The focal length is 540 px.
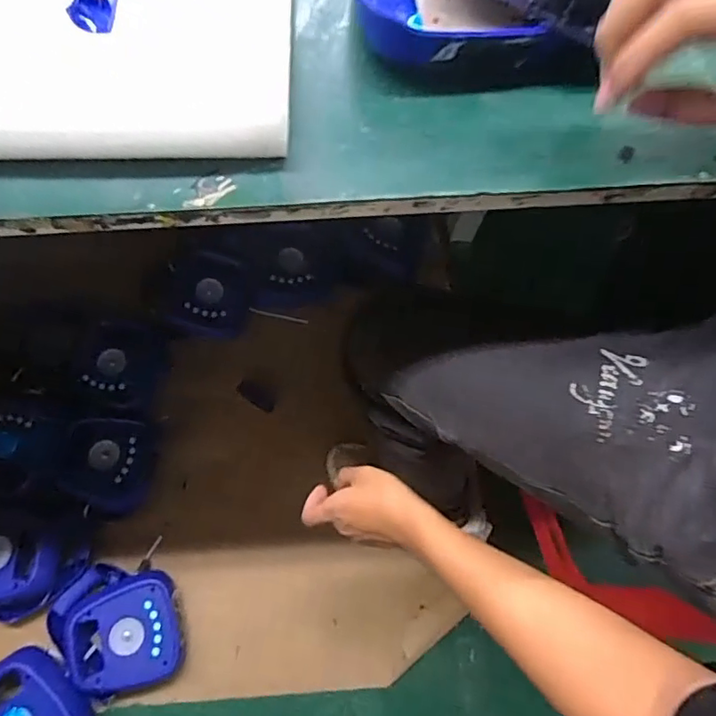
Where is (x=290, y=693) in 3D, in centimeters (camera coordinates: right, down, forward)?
(-11.3, 54.9, 90.2)

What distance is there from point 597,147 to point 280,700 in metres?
0.927

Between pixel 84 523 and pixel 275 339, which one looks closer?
pixel 84 523

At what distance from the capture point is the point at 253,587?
0.952 m

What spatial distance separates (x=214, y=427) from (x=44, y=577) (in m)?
0.368

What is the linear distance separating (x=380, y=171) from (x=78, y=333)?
0.827m

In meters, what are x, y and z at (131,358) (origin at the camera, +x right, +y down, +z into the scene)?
(-0.434, 0.000, 1.012)

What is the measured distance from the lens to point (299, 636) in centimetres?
93.6

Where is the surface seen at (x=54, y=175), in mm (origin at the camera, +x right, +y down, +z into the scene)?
(-206, -124, 353)

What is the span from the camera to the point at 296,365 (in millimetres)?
1086

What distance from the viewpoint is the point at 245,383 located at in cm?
105.8

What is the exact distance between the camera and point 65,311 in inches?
38.36

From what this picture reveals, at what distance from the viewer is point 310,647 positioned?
36.67 inches

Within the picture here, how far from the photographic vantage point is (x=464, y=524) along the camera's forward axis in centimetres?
86.9

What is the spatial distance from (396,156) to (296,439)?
2.424ft

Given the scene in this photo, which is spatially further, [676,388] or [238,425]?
[238,425]

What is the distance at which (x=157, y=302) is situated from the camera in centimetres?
102.7

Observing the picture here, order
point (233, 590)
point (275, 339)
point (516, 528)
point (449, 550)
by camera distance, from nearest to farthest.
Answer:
1. point (449, 550)
2. point (516, 528)
3. point (233, 590)
4. point (275, 339)

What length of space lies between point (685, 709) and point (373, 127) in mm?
407

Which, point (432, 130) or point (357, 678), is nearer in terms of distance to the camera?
point (432, 130)

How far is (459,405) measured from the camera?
0.500 m

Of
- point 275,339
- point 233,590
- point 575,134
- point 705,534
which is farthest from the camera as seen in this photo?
point 275,339

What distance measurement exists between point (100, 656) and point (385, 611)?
0.472 metres
